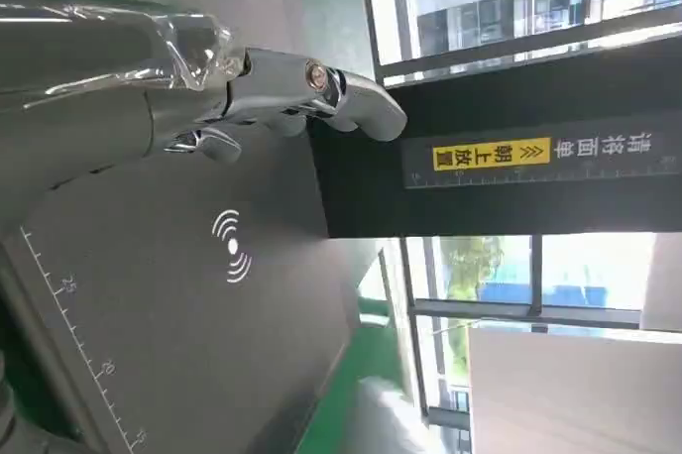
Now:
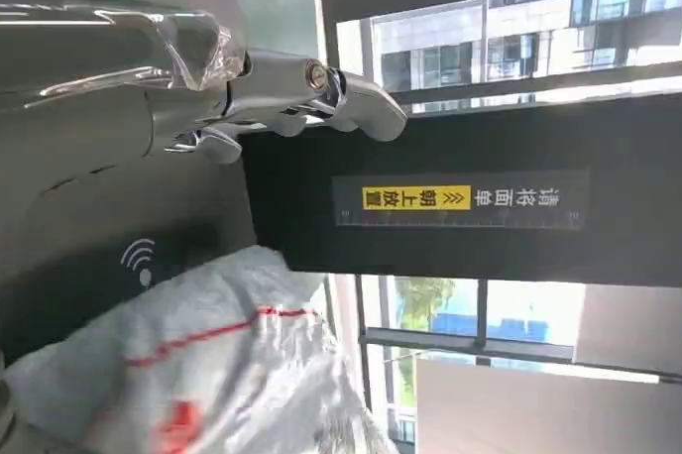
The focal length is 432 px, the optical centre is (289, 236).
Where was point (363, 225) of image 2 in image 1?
[434, 187]
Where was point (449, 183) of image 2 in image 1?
[525, 137]
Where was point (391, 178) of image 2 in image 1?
[461, 137]
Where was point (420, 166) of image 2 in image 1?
[495, 121]
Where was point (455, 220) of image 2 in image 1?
[533, 175]
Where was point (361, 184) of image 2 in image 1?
[431, 145]
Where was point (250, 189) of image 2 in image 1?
[316, 160]
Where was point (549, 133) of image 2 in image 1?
[640, 74]
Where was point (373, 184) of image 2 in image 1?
[443, 144]
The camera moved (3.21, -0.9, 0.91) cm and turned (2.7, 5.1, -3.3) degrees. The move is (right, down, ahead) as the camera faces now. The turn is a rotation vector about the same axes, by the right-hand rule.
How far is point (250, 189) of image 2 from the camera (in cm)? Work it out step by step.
Same point in image 1: (316, 160)
Lens distortion: small
Without the rotation = (316, 160) rotated by (-2.7, -5.1, 3.3) degrees = (281, 182)
Parallax in x = 281 - 250 = 31 px
Pixels from centre = 281 - 289 = -8 px
Depth = (focal length * move right - pixels from centre * move ahead) / parallax = (432 * 3.21 - (-8) * 0.91) / 31 = (1386.72 - (-7.28)) / 31 = 1394 / 31 = 45.0 cm
